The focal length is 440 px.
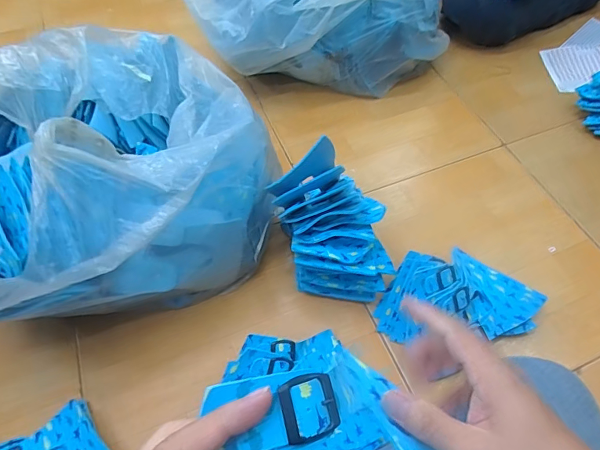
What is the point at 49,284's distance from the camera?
429mm

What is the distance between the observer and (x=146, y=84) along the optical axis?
0.648 metres

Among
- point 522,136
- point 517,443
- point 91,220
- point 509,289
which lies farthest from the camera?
point 522,136

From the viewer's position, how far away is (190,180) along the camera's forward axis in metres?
0.479

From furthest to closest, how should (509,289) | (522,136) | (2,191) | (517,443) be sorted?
(522,136), (509,289), (2,191), (517,443)

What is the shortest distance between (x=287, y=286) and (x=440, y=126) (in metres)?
0.473

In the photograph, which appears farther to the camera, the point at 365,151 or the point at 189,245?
the point at 365,151

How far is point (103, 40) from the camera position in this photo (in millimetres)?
653

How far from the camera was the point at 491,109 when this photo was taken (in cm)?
88.9

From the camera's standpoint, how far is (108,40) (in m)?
0.655

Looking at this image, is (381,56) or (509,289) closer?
(509,289)

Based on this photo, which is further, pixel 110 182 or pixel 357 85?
pixel 357 85

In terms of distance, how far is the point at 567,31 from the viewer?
103.5 centimetres

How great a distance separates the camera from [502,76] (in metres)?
0.944

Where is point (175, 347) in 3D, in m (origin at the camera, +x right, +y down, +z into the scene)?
(-0.178, 0.176, 0.644)

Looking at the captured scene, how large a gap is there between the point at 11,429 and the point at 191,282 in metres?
0.296

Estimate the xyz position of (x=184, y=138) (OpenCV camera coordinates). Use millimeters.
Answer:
(-154, -115, 597)

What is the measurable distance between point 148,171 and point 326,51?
1.630 feet

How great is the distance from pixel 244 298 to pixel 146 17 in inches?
34.35

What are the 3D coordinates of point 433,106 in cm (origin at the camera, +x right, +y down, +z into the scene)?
(28.7, -25.3, 91.1)

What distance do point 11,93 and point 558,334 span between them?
2.556ft

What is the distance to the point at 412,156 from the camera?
837 millimetres

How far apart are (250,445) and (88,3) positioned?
4.226ft
